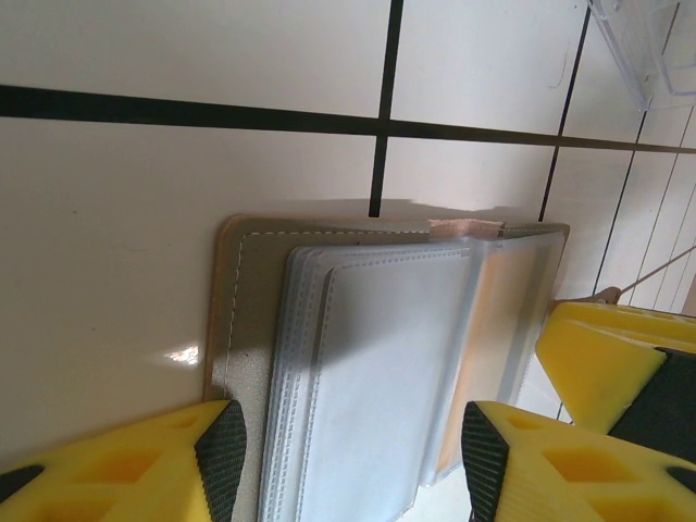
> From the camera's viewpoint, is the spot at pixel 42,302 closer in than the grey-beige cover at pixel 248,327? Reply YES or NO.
YES.
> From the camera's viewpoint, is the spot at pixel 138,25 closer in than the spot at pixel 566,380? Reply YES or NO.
YES.
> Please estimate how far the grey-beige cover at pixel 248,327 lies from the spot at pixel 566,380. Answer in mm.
Approximately 116 mm.
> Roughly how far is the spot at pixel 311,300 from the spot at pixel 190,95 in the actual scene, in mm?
Approximately 45 mm.
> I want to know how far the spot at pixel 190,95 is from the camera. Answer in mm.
Approximately 71 mm.
